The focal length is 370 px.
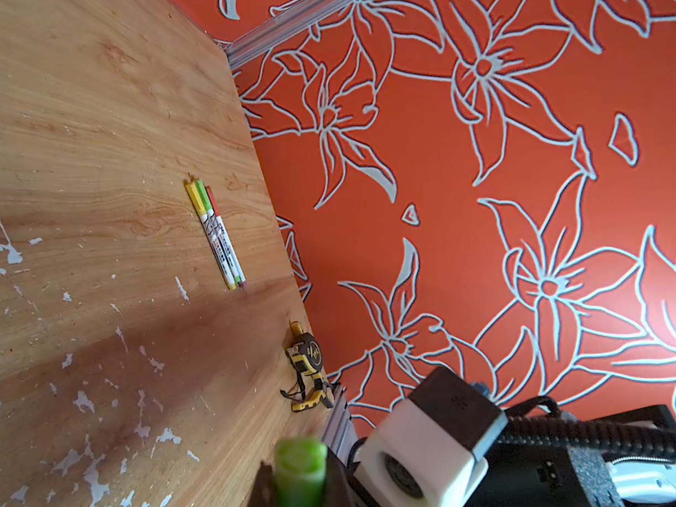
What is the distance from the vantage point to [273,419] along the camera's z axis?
1.638 ft

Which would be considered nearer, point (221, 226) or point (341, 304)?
point (221, 226)

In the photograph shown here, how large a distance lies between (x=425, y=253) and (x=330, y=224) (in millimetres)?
205

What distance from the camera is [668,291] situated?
0.726 meters

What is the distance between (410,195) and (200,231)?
0.467 m

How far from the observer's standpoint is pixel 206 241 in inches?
18.49

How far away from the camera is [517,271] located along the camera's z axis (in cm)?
76.7

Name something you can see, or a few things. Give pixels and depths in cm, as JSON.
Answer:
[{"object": "yellow-and-black tape measure", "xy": [307, 365], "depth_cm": 60.7}]

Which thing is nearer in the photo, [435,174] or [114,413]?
[114,413]

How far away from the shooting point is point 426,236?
0.793 meters

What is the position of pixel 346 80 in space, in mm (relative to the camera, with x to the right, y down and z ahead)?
(13, -334, 797)

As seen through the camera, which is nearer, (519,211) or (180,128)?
(180,128)

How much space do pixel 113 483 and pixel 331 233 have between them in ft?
2.072

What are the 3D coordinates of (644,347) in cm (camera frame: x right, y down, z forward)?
(54.5, 16.1, 73.9)

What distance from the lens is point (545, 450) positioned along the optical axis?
202mm

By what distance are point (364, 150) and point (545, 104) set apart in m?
0.326

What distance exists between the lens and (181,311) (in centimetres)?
37.9

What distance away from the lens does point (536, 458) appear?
7.98 inches
